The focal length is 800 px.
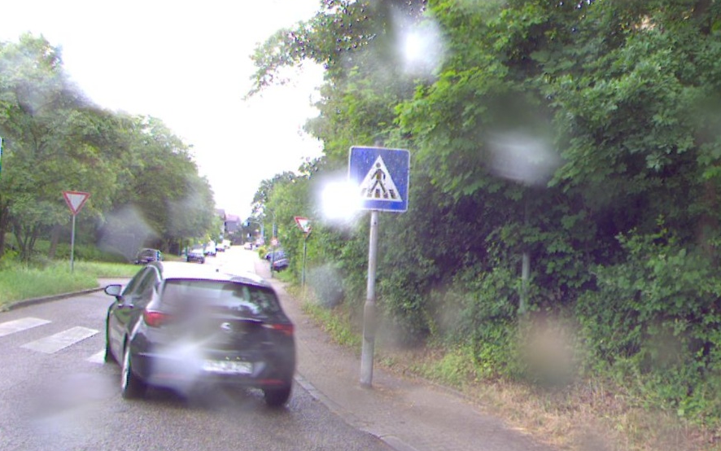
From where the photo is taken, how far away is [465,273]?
1251 cm

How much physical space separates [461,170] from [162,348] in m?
4.94

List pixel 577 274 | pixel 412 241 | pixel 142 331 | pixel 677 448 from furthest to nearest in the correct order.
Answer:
pixel 412 241 → pixel 577 274 → pixel 142 331 → pixel 677 448

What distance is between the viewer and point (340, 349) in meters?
15.2

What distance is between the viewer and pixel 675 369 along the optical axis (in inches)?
332

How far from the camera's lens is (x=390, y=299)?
13.7 metres

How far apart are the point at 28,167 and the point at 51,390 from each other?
1285 cm

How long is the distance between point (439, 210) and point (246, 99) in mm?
20438

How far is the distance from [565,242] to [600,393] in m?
2.18

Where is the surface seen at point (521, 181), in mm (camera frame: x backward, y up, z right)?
(-9980, 529, 2024)

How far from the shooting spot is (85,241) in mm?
65819

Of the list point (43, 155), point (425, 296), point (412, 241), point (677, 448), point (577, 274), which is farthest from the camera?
point (43, 155)

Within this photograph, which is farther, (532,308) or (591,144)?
(532,308)

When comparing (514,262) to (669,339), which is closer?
(669,339)

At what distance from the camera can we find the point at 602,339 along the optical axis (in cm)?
951

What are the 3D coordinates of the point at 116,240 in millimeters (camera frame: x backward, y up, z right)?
(-80764, -1566, -22963)

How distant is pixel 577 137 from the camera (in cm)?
843

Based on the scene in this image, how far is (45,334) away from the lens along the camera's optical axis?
44.7ft

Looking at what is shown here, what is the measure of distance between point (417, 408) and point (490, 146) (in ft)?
10.5

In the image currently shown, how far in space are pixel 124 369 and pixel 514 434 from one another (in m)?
4.33

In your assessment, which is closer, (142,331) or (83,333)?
(142,331)

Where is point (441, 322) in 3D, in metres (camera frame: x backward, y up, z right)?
(-13.55, -1.60, 1.40)

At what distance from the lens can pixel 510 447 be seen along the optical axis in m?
7.60
